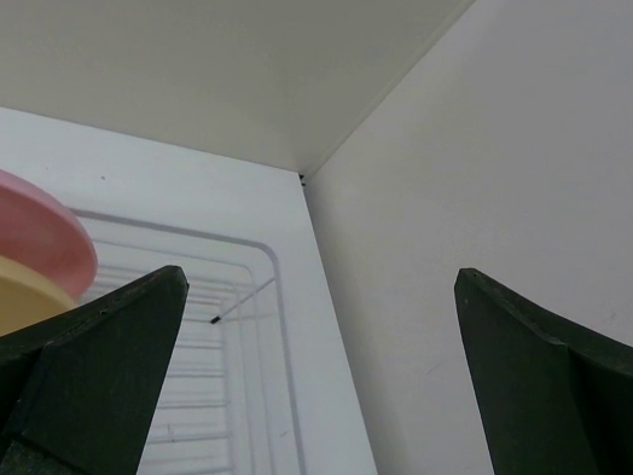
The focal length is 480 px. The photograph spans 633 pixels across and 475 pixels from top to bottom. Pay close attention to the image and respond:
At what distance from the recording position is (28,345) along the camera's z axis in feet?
0.29

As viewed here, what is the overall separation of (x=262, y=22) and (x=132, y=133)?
22.0 centimetres

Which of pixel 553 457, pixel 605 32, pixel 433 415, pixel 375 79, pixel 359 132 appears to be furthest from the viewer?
pixel 359 132

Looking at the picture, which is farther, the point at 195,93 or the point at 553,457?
the point at 195,93

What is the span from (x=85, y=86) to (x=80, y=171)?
93 millimetres

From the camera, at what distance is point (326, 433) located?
1.750 ft

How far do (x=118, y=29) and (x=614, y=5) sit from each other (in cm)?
47.5

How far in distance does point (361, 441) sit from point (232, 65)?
45.8 centimetres

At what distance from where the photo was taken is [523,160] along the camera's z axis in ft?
1.54

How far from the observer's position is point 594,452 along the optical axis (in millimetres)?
65

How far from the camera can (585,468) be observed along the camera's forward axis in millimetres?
69

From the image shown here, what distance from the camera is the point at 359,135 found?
0.68 meters

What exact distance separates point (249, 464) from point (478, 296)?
415 millimetres

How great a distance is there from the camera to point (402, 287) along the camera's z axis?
0.58 m

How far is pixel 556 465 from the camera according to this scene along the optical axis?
3.08 inches

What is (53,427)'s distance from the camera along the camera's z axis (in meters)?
0.09

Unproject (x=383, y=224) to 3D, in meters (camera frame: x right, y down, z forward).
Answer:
(0.088, -0.018, 0.621)

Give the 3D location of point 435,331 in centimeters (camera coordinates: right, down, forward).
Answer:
(13.5, 10.6, 53.6)

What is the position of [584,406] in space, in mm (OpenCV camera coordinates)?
(39, 25, 68)

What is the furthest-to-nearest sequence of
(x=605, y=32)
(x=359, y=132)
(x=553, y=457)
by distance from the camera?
(x=359, y=132) > (x=605, y=32) > (x=553, y=457)

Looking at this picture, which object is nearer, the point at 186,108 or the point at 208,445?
the point at 208,445

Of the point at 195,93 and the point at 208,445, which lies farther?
the point at 195,93

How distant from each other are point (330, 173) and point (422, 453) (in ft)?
1.31
